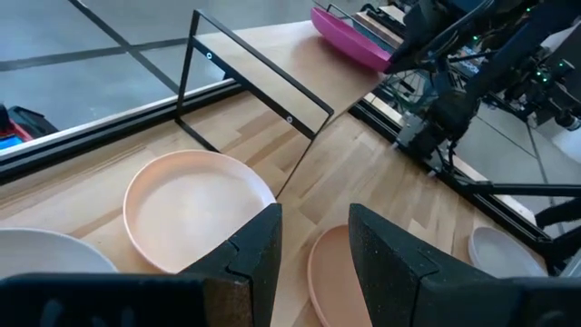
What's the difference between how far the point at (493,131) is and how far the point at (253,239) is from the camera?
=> 378.1 cm
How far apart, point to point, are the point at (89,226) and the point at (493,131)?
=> 459.7 cm
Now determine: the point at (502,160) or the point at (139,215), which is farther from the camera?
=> The point at (502,160)
